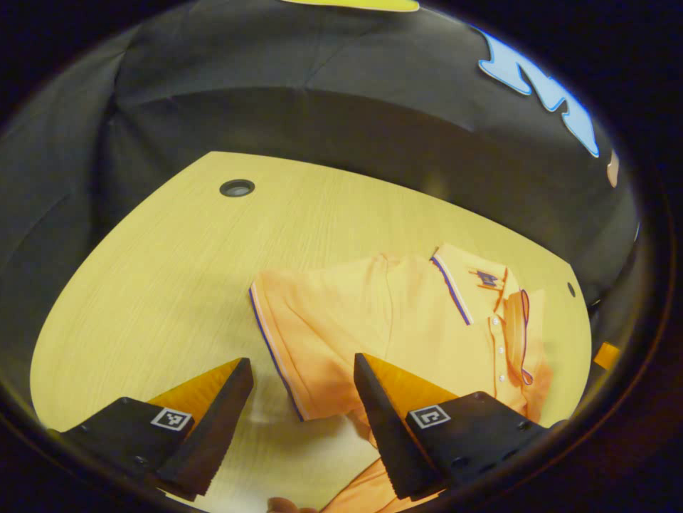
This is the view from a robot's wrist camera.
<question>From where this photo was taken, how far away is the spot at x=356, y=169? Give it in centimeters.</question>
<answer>approx. 45.0 centimeters</answer>
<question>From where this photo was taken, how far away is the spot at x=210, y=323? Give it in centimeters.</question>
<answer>approx. 17.8 centimeters</answer>
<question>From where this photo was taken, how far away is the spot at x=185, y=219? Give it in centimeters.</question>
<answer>approx. 25.2 centimeters</answer>
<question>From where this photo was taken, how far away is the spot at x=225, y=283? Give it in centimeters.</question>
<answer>approx. 21.0 centimeters</answer>
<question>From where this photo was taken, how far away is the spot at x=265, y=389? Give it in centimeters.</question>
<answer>approx. 15.2 centimeters</answer>
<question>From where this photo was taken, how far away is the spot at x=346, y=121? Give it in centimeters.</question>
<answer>approx. 37.0 centimeters</answer>
